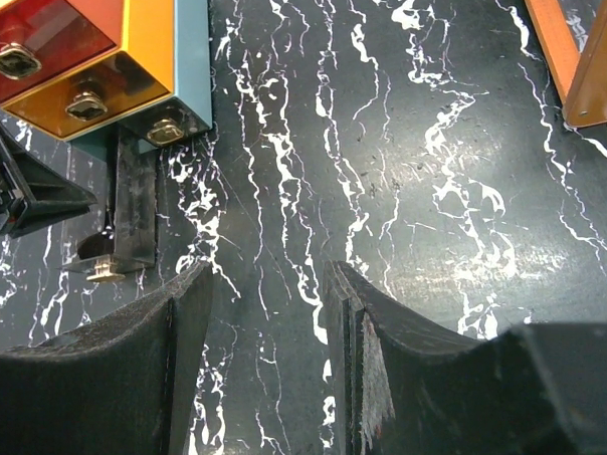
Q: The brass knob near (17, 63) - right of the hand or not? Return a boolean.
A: false
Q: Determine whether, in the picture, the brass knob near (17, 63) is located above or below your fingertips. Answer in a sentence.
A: In the picture, the brass knob near (17, 63) is above the fingertips.
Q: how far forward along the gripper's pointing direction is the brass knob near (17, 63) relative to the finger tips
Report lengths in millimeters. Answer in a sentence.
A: Ignoring sideways offset, the brass knob near (17, 63) is ahead of the fingertips along the tool axis by 245 mm.
